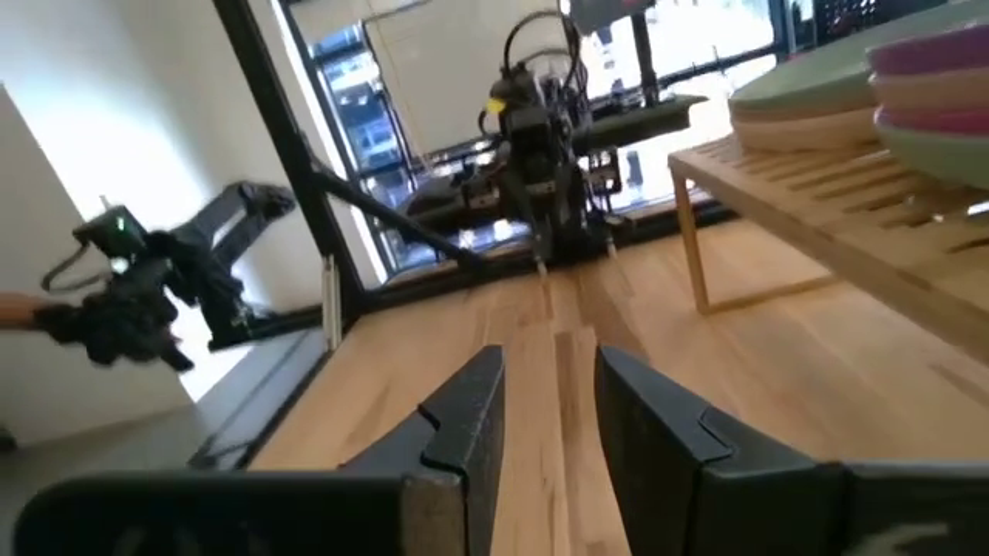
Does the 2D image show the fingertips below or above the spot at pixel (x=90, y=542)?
above
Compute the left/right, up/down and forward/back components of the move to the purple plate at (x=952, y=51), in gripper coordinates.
139 mm right, then 69 mm up, then 86 mm forward
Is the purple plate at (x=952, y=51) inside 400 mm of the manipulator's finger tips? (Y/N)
Y
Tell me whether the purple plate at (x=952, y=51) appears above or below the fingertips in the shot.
above
